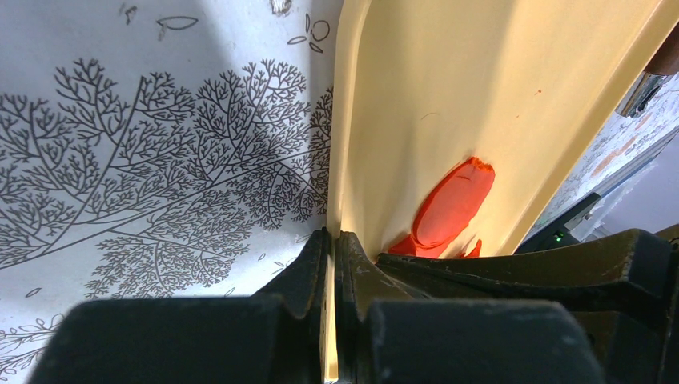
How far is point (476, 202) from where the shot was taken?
221mm

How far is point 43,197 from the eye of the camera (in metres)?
0.079

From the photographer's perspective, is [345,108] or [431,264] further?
[431,264]

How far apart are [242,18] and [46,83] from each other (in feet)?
0.135

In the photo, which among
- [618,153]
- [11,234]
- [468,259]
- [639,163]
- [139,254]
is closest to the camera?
[11,234]

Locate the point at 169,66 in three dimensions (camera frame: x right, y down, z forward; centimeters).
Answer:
(-3.8, -2.9, 7.6)

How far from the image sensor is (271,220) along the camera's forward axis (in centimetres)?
13.0

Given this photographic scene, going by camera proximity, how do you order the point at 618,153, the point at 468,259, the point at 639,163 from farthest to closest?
1. the point at 639,163
2. the point at 618,153
3. the point at 468,259

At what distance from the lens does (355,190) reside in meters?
0.145

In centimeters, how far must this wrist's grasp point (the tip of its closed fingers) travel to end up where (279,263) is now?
2.7

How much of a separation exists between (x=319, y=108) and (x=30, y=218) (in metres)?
0.079

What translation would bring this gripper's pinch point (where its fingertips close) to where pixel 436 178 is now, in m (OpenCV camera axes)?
(0.052, -0.027, 0.030)

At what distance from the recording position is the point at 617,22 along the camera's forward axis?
0.186 meters

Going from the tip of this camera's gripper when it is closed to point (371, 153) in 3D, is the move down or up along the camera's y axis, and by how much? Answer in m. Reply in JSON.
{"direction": "up", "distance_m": 0.035}

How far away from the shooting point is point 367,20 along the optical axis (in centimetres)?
9.7

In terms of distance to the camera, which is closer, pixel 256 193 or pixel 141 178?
pixel 141 178

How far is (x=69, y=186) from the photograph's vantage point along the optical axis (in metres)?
0.081

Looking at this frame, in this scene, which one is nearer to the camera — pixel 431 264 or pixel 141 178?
pixel 141 178

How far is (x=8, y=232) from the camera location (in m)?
0.080

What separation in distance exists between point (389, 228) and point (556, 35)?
0.122 metres

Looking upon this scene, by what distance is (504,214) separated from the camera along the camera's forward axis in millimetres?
289

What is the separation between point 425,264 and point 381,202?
0.038m

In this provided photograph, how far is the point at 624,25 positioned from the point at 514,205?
142 mm

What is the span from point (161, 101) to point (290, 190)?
5.5 cm

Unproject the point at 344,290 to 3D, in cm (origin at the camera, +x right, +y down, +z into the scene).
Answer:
(0.1, 2.2, 8.1)

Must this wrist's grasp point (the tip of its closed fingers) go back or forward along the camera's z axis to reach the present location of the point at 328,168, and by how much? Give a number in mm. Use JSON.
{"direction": "back", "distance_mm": 20}

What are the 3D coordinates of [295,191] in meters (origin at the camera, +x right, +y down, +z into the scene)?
(-0.017, -0.001, 0.127)
